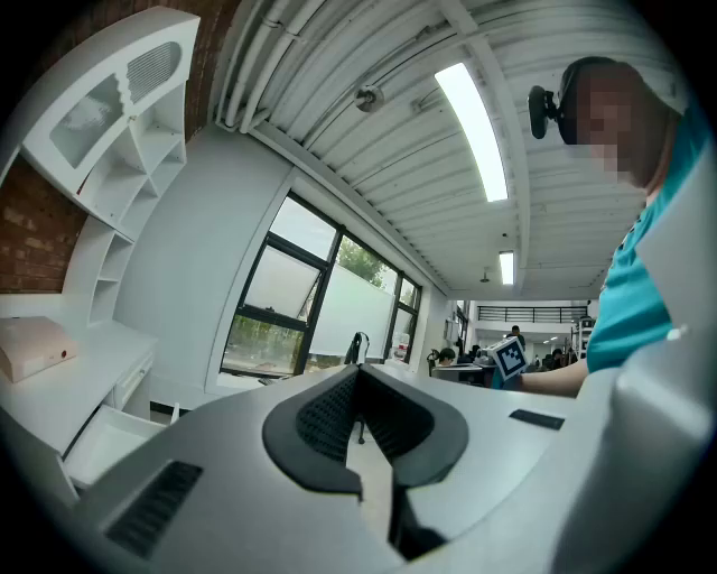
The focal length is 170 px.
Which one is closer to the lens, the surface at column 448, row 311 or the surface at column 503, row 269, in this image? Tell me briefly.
The surface at column 503, row 269.
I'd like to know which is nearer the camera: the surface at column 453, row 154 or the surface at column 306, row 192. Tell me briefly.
The surface at column 453, row 154 is in front.
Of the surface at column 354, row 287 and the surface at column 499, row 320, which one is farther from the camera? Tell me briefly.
I'd go with the surface at column 499, row 320.
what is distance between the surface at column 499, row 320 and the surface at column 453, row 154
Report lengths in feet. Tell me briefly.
Looks like 22.4 feet.
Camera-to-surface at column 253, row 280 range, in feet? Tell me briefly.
Around 5.7 feet.
